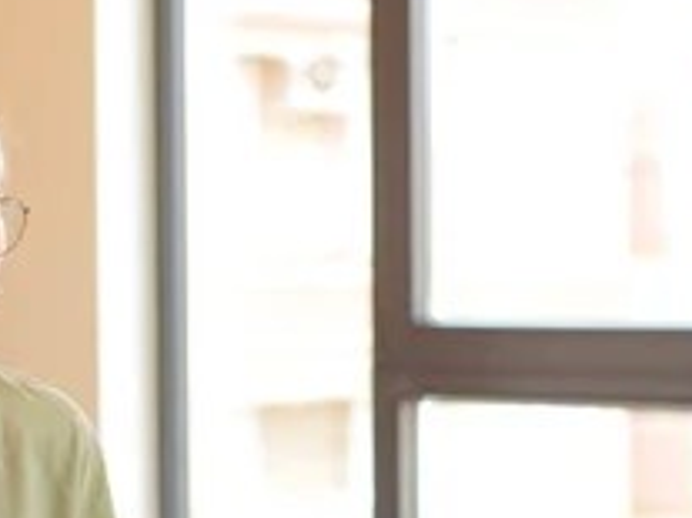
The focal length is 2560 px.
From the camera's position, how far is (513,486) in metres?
3.93

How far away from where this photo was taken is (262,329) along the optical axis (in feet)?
13.9

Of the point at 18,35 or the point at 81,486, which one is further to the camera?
the point at 18,35

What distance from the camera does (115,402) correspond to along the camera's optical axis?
413 cm

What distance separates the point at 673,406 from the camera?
3.56 meters

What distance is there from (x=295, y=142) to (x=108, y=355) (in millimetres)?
468

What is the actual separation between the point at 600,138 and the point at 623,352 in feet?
1.45

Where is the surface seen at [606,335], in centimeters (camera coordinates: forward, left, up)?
(364, -37, -11)

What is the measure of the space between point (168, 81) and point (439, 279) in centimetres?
61

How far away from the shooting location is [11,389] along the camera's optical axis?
2.47 metres

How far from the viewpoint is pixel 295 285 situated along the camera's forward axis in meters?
4.22

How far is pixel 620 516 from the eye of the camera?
13.3 feet

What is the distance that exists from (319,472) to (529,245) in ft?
1.99

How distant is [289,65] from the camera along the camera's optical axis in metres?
4.23

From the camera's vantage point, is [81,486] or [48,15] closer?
[81,486]

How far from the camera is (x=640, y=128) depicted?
3862 millimetres

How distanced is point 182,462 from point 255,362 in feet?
0.68

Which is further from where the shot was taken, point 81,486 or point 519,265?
point 519,265

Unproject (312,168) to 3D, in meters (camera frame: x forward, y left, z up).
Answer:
(4.21, 0.05, 0.15)

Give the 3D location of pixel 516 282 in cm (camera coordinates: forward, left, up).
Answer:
(389, -26, -4)

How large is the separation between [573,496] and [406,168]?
0.58 m
